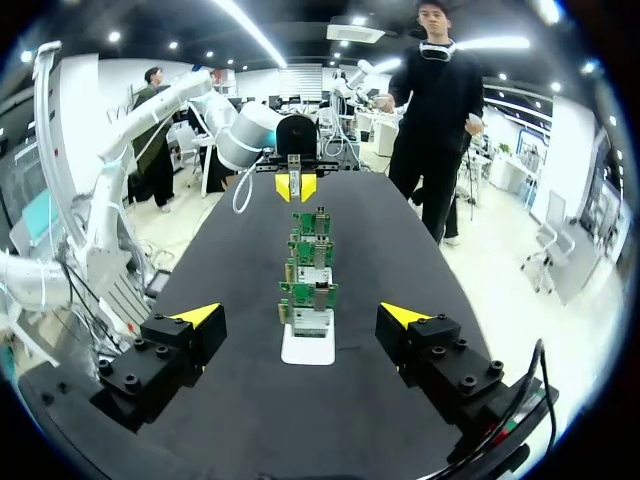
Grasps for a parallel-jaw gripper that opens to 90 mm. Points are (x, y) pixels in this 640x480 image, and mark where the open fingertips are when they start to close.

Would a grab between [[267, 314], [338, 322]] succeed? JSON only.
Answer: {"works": false, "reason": "misses"}

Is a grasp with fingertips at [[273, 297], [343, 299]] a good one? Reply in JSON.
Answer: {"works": true}

